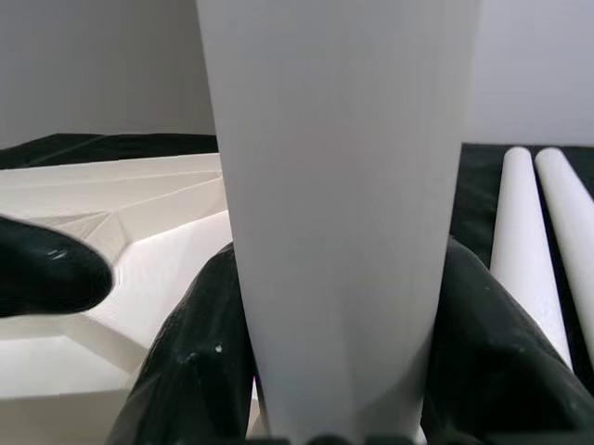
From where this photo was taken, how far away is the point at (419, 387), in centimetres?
6.6
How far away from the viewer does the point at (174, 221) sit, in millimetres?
336
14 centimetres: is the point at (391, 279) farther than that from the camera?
no
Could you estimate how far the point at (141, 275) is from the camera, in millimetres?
268
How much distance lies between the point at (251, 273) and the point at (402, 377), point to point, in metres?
0.031
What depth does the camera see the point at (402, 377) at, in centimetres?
6.3
